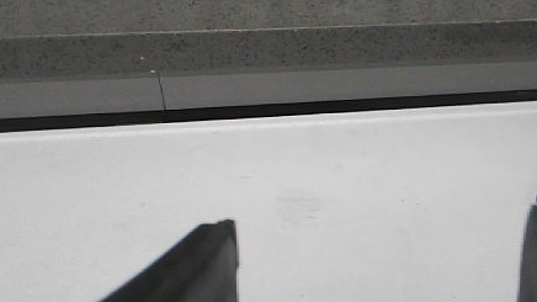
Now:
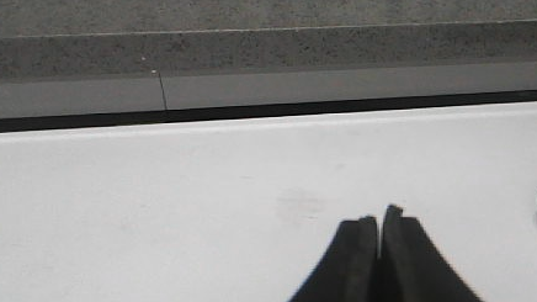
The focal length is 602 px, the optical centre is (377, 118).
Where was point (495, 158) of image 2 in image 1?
[494, 157]
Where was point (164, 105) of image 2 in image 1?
[163, 105]
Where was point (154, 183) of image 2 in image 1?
[153, 182]
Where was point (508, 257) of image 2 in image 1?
[506, 256]
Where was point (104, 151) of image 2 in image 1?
[102, 150]
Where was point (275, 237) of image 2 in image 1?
[274, 236]
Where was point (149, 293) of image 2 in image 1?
hidden
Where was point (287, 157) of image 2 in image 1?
[286, 156]
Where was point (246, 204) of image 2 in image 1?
[245, 203]
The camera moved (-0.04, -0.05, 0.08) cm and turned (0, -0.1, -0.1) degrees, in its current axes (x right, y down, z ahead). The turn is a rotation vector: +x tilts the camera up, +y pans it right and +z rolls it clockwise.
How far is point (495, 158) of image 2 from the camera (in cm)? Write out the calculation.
In image 1: (494, 157)
Lens distortion: small
Corrected for the turn = (494, 157) rotated by (0, 0.1, 0.1) degrees = (495, 157)
Disparity in y = 157 - 158 = -1 px, too small to triangulate
Estimated depth ~ 55.1 cm
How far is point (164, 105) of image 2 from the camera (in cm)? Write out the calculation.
In image 1: (163, 105)
Lens distortion: small
Corrected for the turn = (163, 105) rotated by (0, 0.1, 0.1) degrees = (164, 105)
Disparity in x = 164 - 164 = 0 px, too small to triangulate
Estimated depth ~ 58.2 cm
